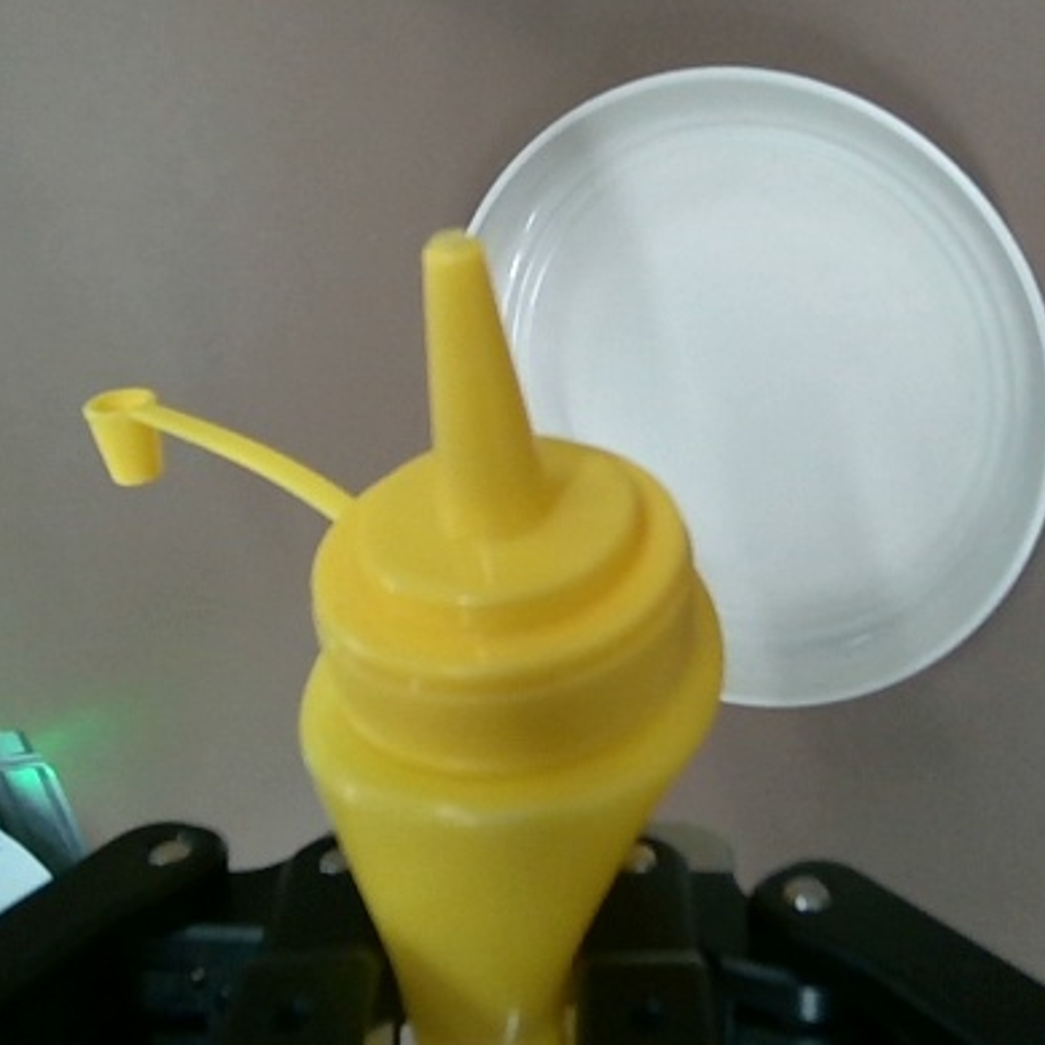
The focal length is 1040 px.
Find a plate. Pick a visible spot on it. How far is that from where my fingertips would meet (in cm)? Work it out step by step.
Where the fingertips would meet: pixel (575, 783), depth ≈ 16.4 cm
Plate: pixel (764, 299), depth ≈ 32.6 cm
Ahead = object depth − fingertip depth = 32.6 − 16.4 = 16.2 cm
Right of the fingertips ≈ 4.8 cm
Down from the fingertips ≈ -9.3 cm
Total distance = √(ahead² + right² + down²) = √(16.2² + 4.8² + (-9.3)²) = 19.3 cm
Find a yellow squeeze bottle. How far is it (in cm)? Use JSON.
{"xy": [514, 683], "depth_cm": 8.8}
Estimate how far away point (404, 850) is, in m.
0.093
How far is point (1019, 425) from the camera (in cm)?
29.2
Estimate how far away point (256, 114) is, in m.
0.401
